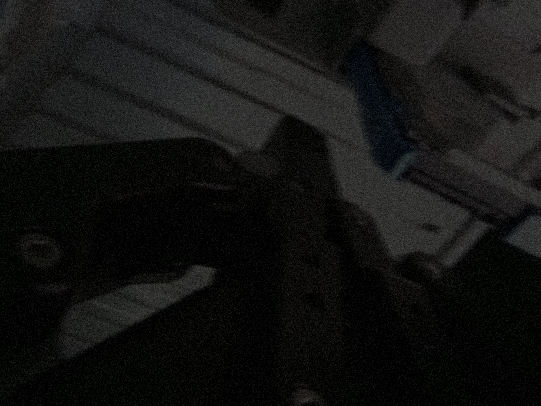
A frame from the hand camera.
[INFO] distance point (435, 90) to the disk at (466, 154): 64 millimetres
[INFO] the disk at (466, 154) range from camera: 231 millimetres
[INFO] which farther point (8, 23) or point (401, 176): Point (401, 176)
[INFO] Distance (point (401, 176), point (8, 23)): 163 millimetres
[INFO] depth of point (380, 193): 426 millimetres
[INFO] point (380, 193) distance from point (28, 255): 376 millimetres
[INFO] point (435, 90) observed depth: 282 millimetres
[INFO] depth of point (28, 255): 70 millimetres
